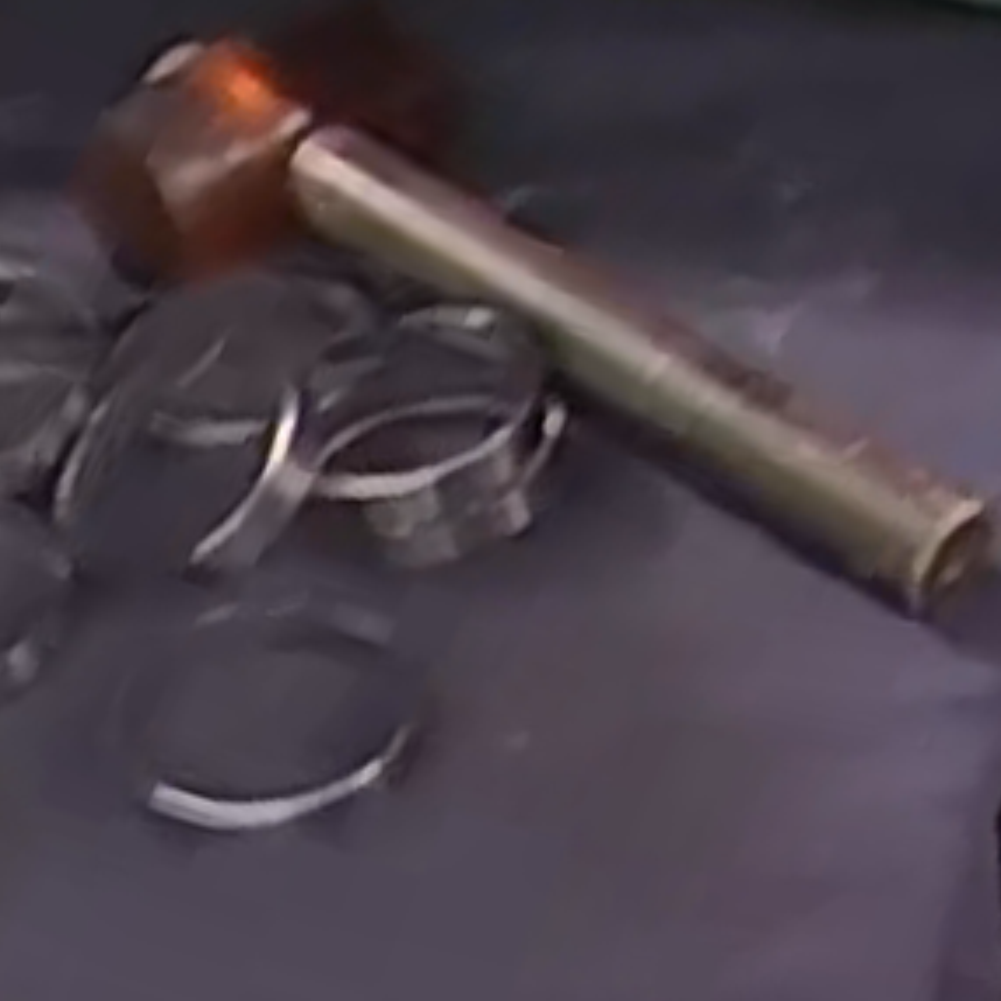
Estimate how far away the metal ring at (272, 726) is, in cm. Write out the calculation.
Edges: (121, 714), (424, 714)
Real size ≈ 6.9 cm
Apparent size = 424 - 121 = 303 px
Focal length ≈ 2620 px
Depth = focal length · real size / apparent size = 2620 · 6.9 / 303 = 59.7 cm
